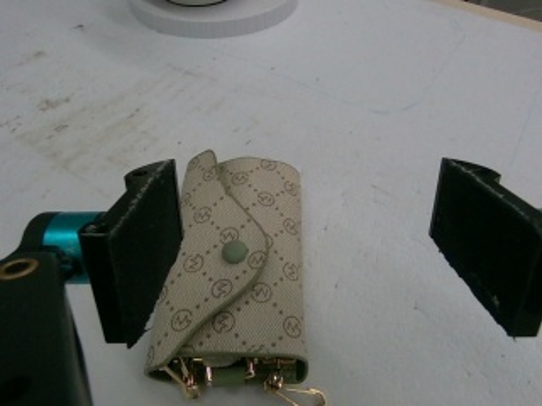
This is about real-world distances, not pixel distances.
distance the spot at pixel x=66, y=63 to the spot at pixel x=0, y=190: 13.5 centimeters.
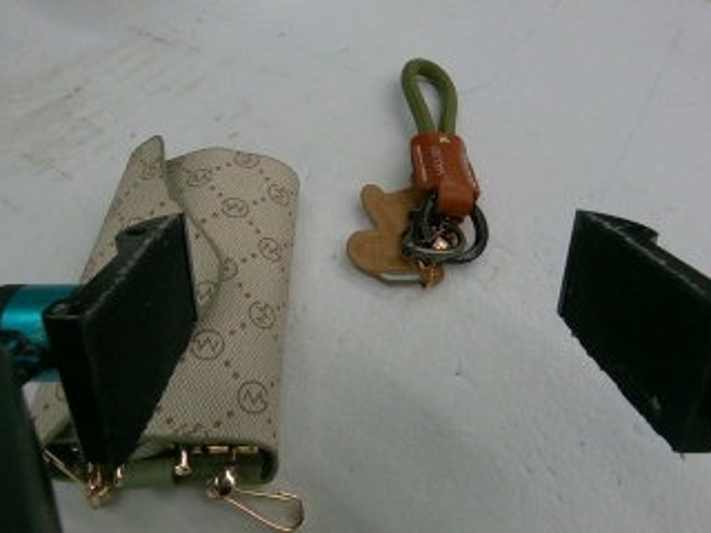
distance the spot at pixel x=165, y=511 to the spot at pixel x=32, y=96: 20.0 centimeters.
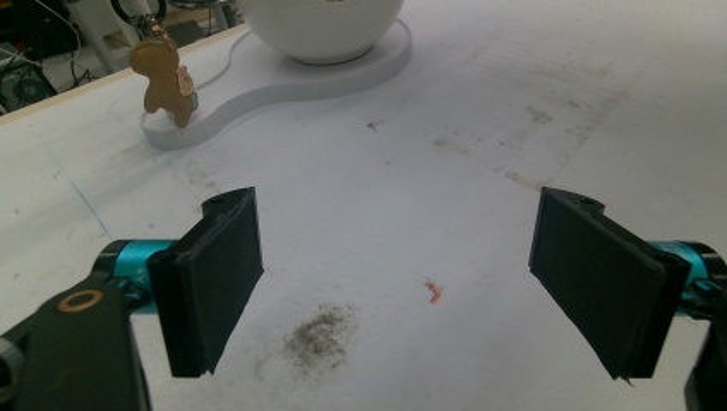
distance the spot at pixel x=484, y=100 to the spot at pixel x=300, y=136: 14.2 centimeters.
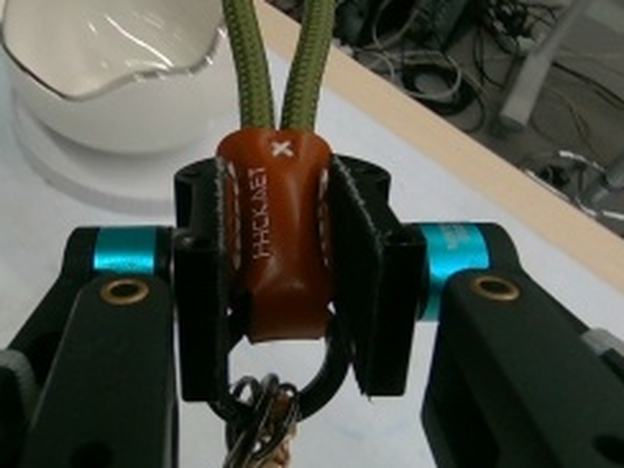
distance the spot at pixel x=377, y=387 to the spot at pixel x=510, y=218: 32.6 centimeters.
